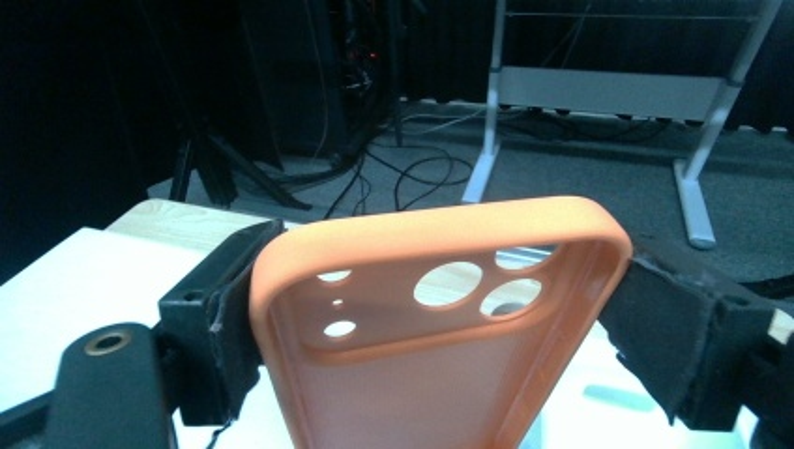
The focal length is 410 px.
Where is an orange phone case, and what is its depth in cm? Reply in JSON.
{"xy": [403, 371], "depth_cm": 9.5}
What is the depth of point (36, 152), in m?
1.018
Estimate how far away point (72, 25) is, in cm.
106.6
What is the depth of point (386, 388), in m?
0.097
